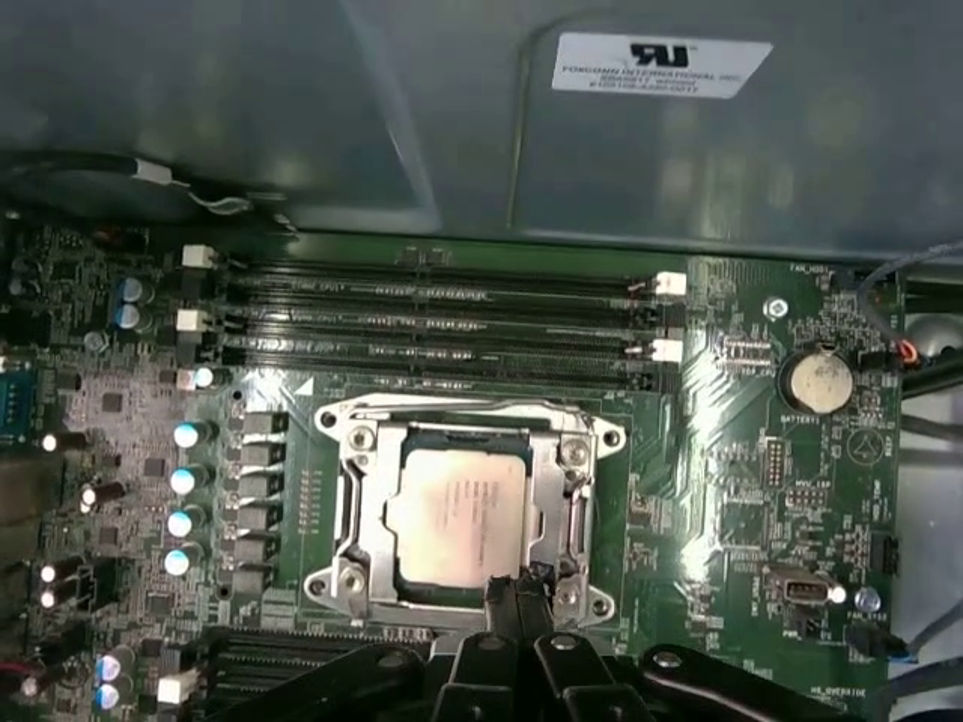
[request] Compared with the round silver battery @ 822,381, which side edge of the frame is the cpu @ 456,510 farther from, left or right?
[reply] right
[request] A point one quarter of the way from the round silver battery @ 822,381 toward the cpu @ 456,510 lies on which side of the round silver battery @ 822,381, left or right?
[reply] left
